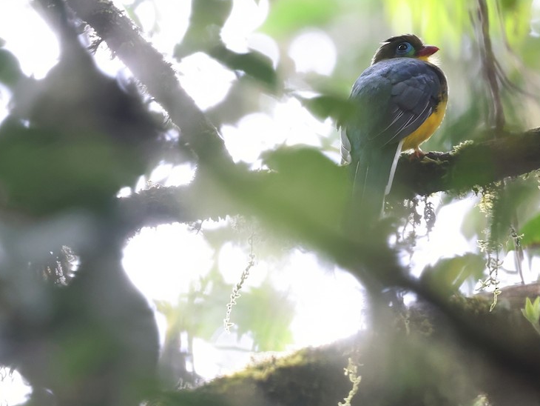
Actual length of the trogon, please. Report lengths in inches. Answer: 9.8 inches
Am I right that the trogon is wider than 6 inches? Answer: Nope
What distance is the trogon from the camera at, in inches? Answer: 44.8 inches
